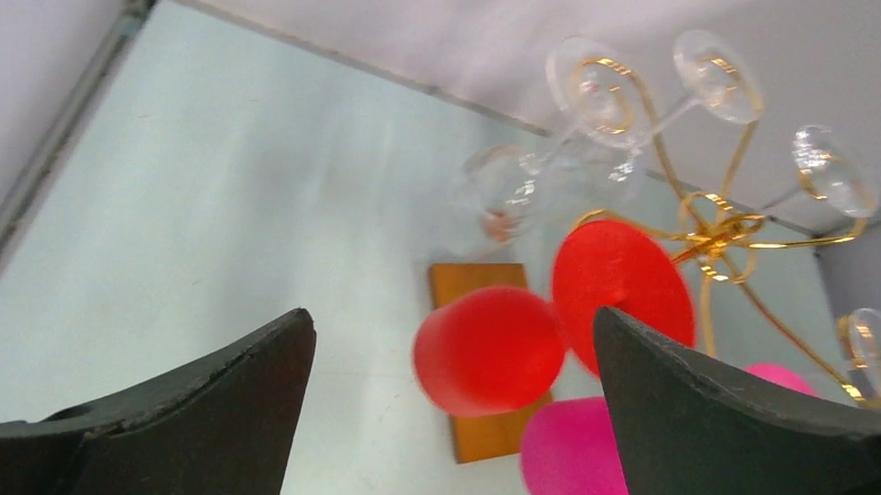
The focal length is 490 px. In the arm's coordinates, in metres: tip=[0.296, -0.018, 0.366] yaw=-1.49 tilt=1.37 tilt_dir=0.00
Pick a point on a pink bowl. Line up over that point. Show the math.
Pink bowl: at (571, 468)
Going straight down, the gripper lands at: (311, 442)
Error right in the picture ≈ 0.079 m
Error up in the picture ≈ -0.039 m
Picture right, in the arm's axes = (cos(yaw), sin(yaw)) = (cos(-1.49), sin(-1.49)) = (0.081, -0.997)
Picture up, in the arm's axes = (-sin(yaw), cos(yaw)) = (0.997, 0.081)
Move = error right · picture right + error up · picture up = 0.079 · (0.081, -0.997) + (-0.039) · (0.997, 0.081) = (-0.032, -0.082) m
New position = tip + move = (0.296, -0.018) + (-0.032, -0.082) = (0.264, -0.100) m
Distance to move = √((-0.032)² + (-0.082)²) = 0.088 m
Lined up already (within 0.02 m)? 0.088 ≥ 0.02, so no
